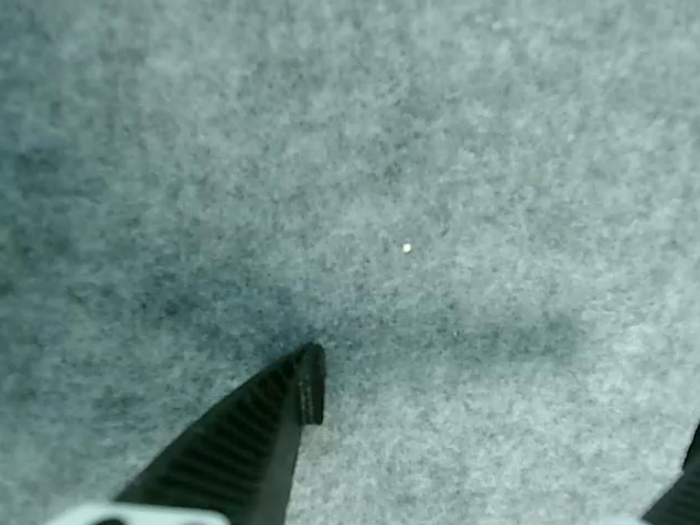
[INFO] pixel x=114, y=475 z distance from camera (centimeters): 11.5
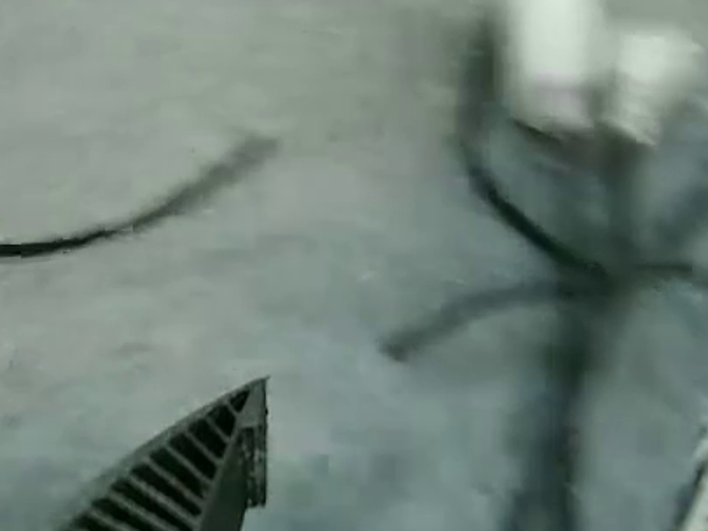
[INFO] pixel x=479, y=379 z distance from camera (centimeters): 20.0
